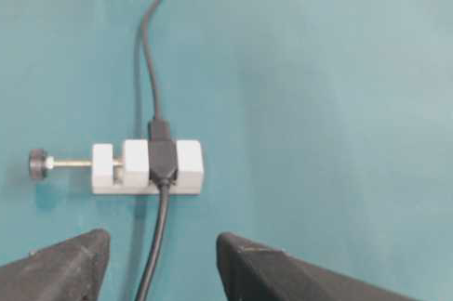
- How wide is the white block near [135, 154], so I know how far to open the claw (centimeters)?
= 1.3
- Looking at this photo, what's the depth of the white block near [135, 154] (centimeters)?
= 33.2
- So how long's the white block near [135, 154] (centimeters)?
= 2.8
